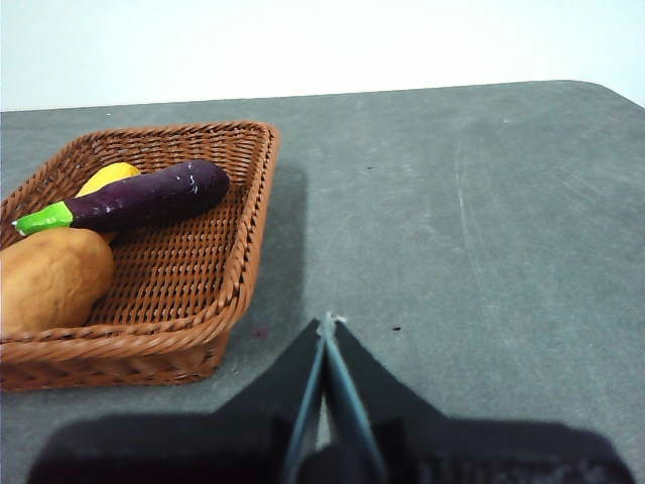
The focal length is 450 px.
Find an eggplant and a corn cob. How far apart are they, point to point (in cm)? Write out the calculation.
Eggplant: pixel (142, 198), depth ≈ 33.8 cm
Corn cob: pixel (109, 178), depth ≈ 36.9 cm
Offset in the image plane ≈ 4.3 cm
Depth offset = 36.9 - 33.8 = 3.1 cm
Straight-line distance = sqrt(offset in the image plane^2 + depth offset^2) = sqrt(4.3^2 + 3.1^2) = 5.3 cm
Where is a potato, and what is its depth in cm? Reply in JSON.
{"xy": [50, 279], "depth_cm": 25.7}
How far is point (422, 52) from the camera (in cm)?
69.5
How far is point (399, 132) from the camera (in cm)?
57.9
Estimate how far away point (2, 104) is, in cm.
72.2
